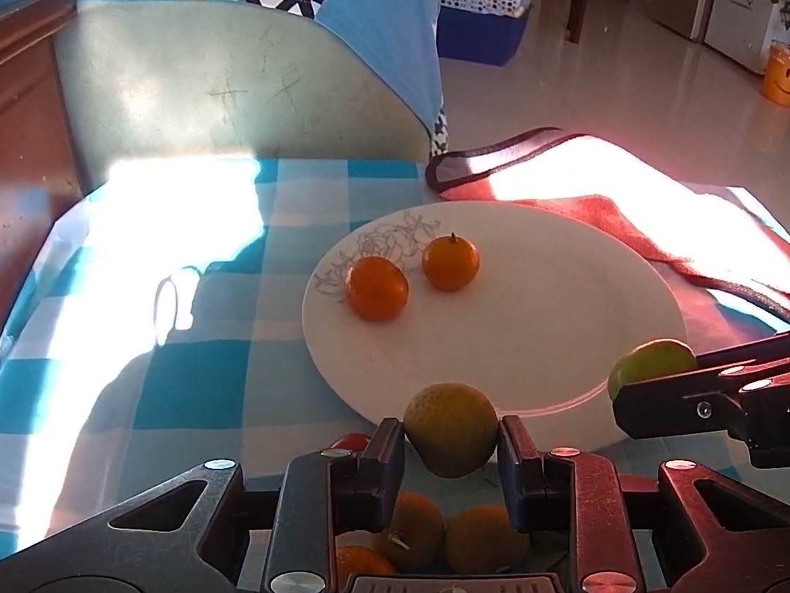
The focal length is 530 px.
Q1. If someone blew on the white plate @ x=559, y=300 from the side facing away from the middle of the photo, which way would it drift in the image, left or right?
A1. left

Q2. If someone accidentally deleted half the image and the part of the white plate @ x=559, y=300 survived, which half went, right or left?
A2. left

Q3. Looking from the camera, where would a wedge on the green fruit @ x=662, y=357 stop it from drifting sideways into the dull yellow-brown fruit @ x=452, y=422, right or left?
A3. left

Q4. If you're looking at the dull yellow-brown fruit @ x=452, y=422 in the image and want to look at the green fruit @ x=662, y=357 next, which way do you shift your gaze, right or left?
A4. right

